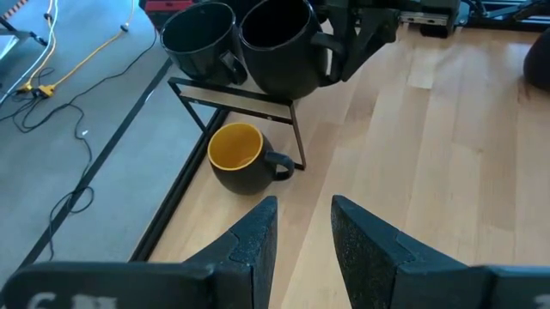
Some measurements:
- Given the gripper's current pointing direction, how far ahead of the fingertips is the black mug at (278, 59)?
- 23.5 centimeters.
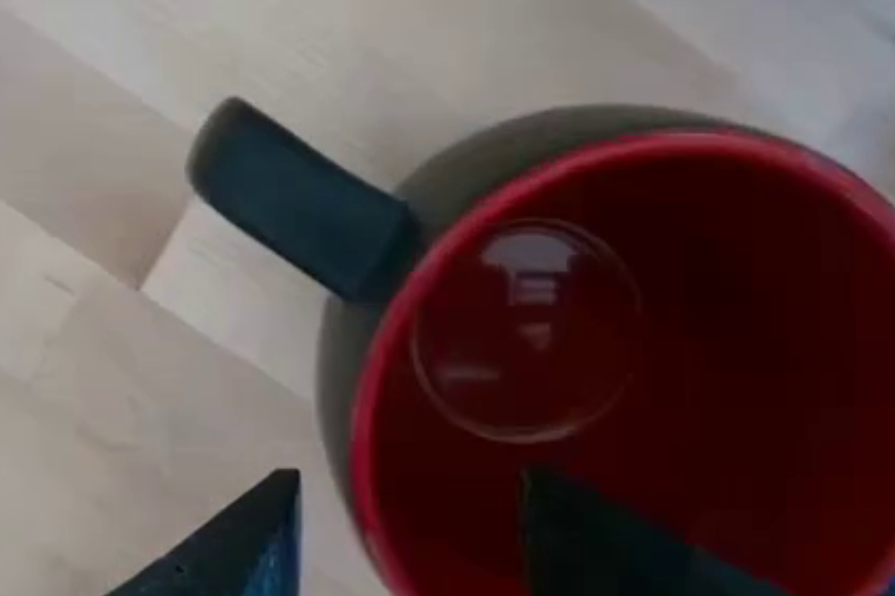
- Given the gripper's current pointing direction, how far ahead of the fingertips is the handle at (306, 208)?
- 1.0 centimeters.
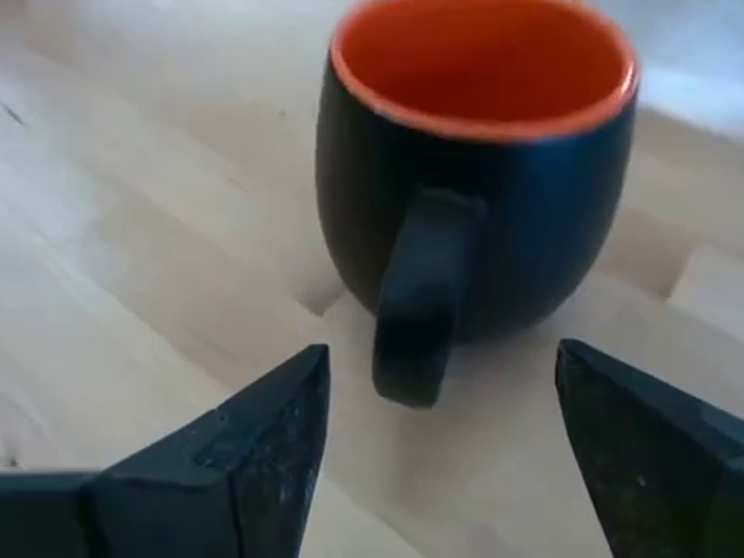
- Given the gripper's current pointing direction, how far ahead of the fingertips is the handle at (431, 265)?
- 1.9 centimeters.
